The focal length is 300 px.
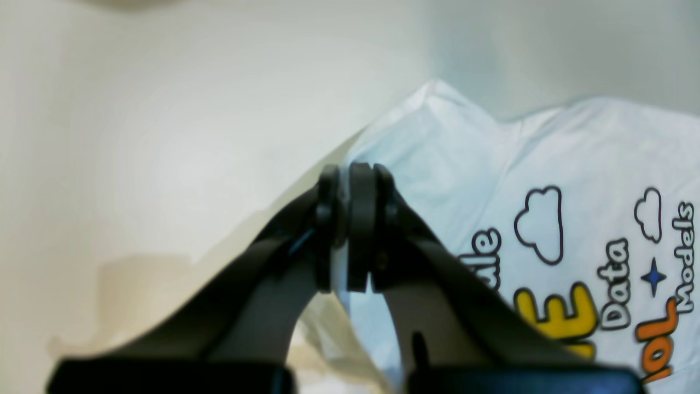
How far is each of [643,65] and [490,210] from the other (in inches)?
8.65

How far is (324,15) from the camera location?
0.222m

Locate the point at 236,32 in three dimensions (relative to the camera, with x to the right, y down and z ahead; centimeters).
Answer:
(-8.3, -11.6, 20.5)

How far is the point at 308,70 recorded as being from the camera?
218 mm

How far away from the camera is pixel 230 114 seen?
0.671 ft

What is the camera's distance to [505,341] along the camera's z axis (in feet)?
0.172

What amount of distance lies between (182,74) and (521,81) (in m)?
0.260

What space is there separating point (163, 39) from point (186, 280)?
157 millimetres

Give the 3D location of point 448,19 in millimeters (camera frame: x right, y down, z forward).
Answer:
(77, -149, 244)

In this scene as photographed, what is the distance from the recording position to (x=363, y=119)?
221mm

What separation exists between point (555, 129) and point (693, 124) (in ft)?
0.521

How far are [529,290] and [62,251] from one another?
316 mm

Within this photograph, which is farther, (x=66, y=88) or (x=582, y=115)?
(x=582, y=115)

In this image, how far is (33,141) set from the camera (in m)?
0.175

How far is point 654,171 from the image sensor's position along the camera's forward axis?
0.842 feet

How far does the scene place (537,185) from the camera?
0.232 meters

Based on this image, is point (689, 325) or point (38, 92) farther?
point (689, 325)

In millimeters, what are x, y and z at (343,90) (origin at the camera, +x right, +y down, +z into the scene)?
(-9, -82, 222)

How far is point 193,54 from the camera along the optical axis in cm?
19.7

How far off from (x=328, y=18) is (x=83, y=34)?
15.7 cm
